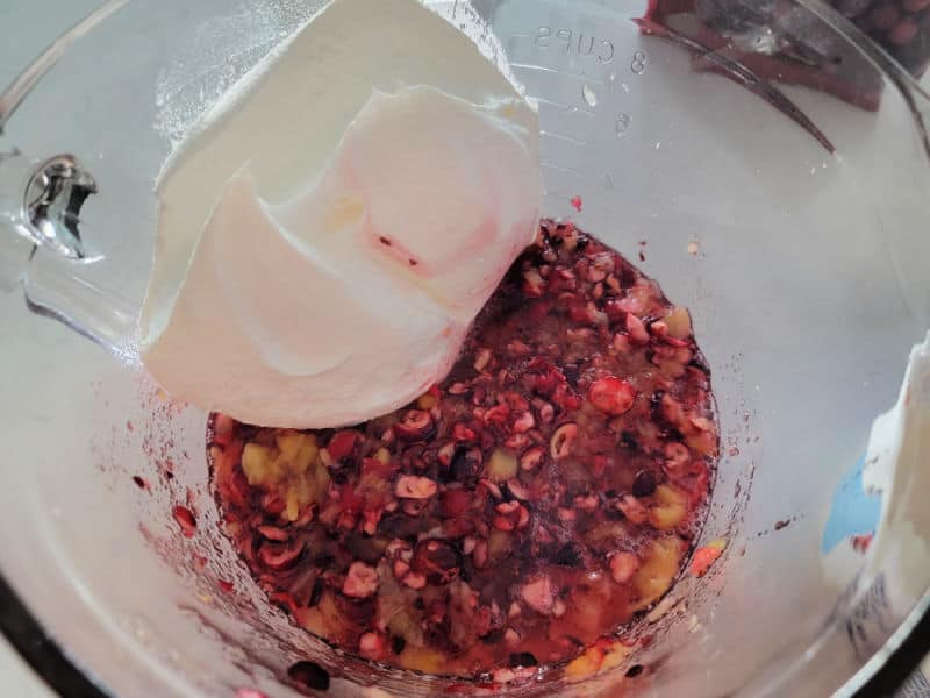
**Question:** From the camera, how far is the yellow pineapple chunk @ (657, 570)?
**Answer:** 27.7 centimetres

**Question:** So how far is the spot at (829, 475) from the yellow pineapple chunk @ (657, 570)?
**Answer:** 5.0 centimetres

**Question:** Estimate the distance from the camera to the spot at (495, 154).
**Answer:** 25.3 centimetres

